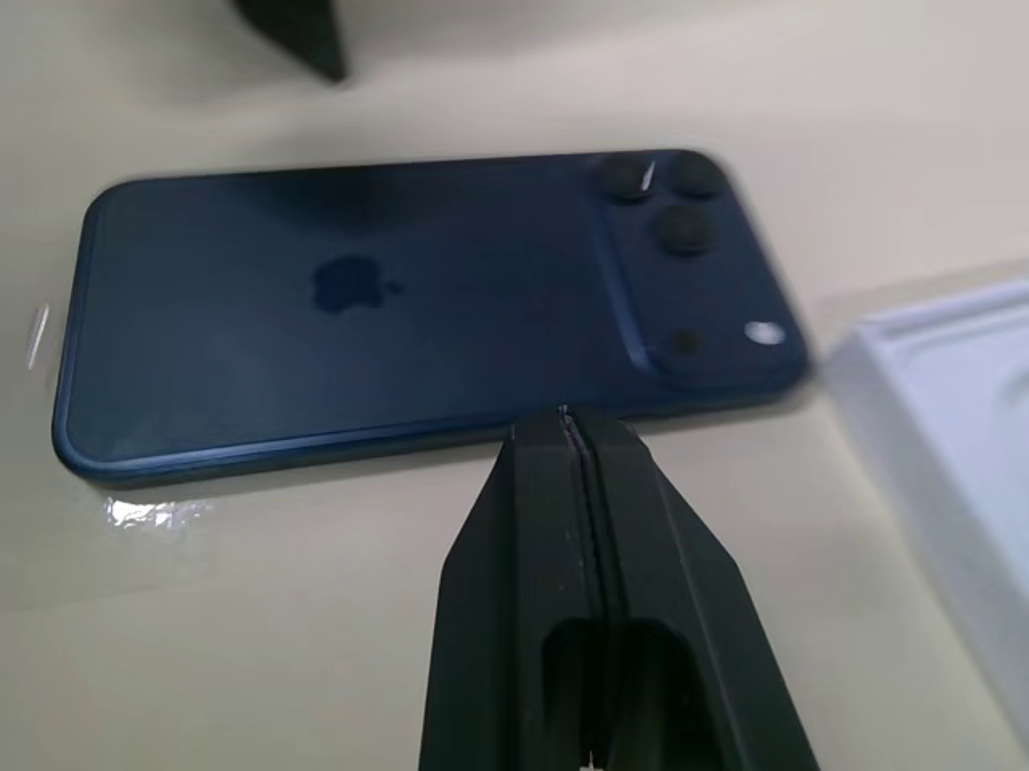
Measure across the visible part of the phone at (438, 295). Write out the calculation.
Real size ≈ 15.4 cm
Edge pixels: (65, 342), (764, 255)
Apparent size = √((764 − 65)² + (342 − 255)²) = 704 px
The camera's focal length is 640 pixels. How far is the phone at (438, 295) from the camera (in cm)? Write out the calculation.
Depth = focal length × real size ÷ apparent size = 640 × 15.4 ÷ 704 = 14.0 cm
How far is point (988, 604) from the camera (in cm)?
12.2
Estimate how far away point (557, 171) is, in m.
0.16
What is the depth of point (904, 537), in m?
0.13
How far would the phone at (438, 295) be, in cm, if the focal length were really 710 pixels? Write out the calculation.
Depth = focal length × real size ÷ apparent size = 710 × 15.4 ÷ 704 = 15.5 cm
